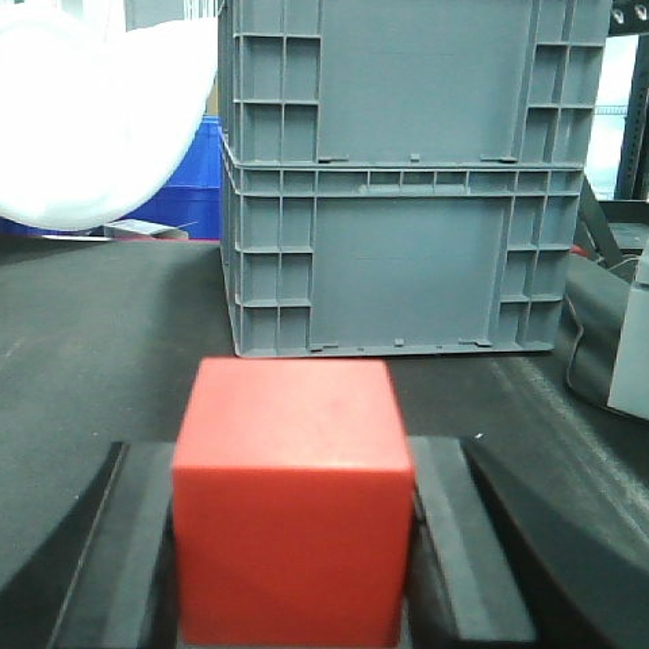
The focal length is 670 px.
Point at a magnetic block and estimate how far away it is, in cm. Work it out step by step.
Pixel: (294, 500)
Edges: (173, 501), (412, 503)
Apparent size = √((412 − 173)² + (503 − 501)²) = 239 px
Actual size ≈ 3.1 cm
Distance = focal length × actual size ÷ apparent size = 670 × 3.1 ÷ 239 = 8.7 cm
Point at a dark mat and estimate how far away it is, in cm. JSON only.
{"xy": [14, 406], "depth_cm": 67.1}
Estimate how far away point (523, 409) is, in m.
0.685
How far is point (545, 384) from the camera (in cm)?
74.2
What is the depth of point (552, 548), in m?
0.083
